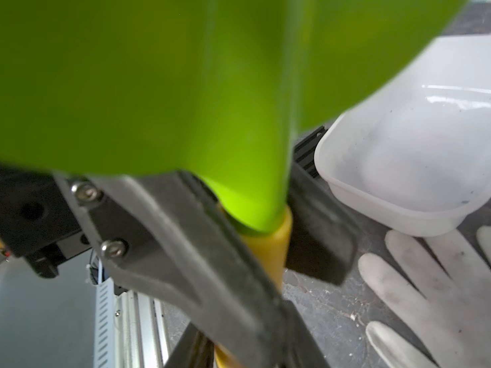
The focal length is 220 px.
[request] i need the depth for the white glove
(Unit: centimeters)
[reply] 18.7 cm
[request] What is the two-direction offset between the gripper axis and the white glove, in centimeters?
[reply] right by 20.3 cm, then down by 8.6 cm
